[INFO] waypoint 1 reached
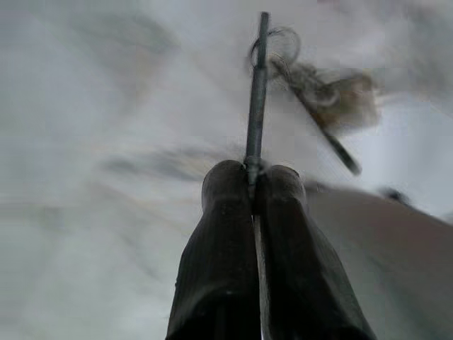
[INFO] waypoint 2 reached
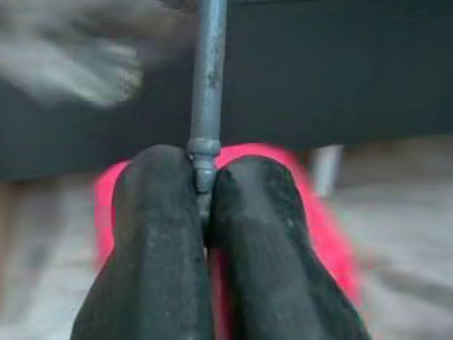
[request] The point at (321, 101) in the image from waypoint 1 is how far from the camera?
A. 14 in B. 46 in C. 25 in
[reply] C
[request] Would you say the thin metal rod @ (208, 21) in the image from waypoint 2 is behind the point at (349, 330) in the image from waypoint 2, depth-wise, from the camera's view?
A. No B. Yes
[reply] B
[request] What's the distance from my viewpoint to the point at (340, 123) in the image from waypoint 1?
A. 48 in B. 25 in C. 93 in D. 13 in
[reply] B
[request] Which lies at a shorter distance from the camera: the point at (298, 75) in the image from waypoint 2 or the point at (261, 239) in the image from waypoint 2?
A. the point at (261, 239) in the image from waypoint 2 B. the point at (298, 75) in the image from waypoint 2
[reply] A
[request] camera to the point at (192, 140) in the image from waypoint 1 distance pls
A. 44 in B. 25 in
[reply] B
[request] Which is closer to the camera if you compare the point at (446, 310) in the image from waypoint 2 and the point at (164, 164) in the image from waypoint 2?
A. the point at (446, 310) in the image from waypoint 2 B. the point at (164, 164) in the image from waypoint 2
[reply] B
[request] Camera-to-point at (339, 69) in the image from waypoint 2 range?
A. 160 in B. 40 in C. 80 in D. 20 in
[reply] B
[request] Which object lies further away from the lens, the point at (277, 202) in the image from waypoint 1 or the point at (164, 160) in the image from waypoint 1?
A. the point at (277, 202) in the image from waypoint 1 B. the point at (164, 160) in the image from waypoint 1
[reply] B
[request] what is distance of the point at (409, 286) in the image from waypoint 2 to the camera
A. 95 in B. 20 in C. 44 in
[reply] C
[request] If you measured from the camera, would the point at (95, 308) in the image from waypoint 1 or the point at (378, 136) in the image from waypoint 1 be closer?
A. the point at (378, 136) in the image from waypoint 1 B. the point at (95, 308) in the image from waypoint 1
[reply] A
